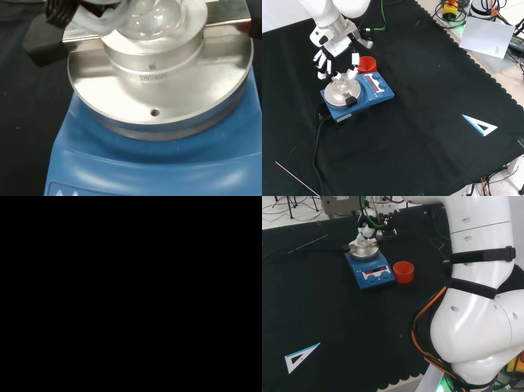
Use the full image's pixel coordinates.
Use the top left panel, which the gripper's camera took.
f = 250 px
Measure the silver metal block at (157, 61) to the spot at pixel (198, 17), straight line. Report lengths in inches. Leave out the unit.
1.6

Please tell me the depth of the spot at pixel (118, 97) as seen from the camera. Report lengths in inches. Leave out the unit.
6.9

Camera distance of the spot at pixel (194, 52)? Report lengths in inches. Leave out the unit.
6.7

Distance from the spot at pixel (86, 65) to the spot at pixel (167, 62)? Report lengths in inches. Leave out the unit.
2.6

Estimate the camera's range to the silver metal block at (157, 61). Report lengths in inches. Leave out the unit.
6.4

